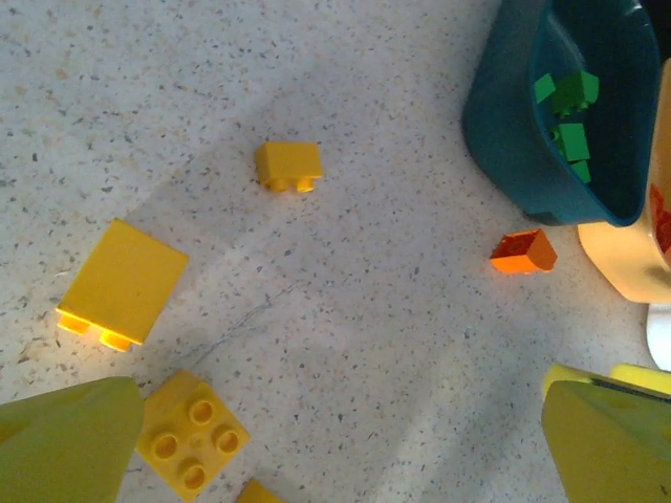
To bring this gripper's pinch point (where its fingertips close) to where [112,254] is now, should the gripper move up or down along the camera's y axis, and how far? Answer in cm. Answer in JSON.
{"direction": "up", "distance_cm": 3.3}

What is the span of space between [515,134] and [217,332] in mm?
225

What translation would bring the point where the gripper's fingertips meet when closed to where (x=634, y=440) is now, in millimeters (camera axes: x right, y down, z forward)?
(47, -3, -28)

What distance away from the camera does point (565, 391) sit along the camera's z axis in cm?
8.5

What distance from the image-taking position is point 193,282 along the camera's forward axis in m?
0.20

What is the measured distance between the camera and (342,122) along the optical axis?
255 millimetres

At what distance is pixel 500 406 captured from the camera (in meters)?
0.30

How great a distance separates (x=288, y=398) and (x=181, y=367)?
5.8 cm

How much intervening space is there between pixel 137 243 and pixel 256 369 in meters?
0.09

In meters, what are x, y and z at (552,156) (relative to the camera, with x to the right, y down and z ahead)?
(0.140, -0.061, 0.261)

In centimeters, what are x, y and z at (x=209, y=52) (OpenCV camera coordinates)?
(-6.6, -10.4, 21.3)

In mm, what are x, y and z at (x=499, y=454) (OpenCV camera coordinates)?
(120, 148, 295)

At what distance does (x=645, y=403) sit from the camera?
3.01 inches

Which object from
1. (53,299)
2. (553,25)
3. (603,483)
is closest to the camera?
(603,483)

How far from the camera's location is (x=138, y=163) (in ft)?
0.62

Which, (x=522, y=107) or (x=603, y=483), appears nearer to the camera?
(x=603, y=483)

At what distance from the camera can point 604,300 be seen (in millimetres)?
404

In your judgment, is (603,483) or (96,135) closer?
(603,483)

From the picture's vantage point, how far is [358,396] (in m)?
0.24

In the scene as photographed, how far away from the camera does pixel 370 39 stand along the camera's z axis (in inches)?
10.89

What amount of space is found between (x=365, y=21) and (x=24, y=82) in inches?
8.02

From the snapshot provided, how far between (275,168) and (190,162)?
0.137 ft

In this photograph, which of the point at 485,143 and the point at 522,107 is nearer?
the point at 522,107

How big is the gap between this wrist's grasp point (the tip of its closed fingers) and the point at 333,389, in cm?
14.2

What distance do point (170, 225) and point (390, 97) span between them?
0.17 metres

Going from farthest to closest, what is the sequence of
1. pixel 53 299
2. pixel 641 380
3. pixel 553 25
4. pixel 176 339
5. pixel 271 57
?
pixel 553 25 > pixel 641 380 > pixel 271 57 > pixel 176 339 > pixel 53 299

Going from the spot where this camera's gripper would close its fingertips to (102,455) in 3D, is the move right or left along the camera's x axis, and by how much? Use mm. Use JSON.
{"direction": "left", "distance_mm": 48}
